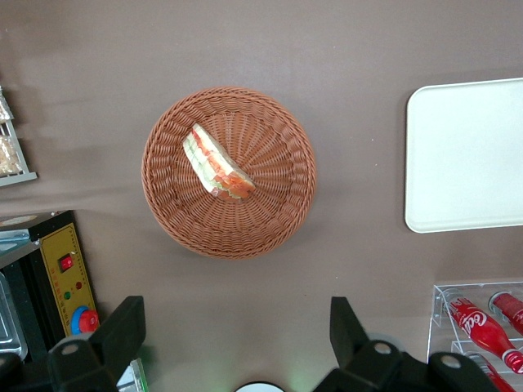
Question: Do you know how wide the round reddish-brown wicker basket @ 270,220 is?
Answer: From the image, the width of the round reddish-brown wicker basket @ 270,220 is estimated at 11.5 in.

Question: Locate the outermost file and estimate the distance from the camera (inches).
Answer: I'd need a view that shows the outermost file, and this one doesn't.

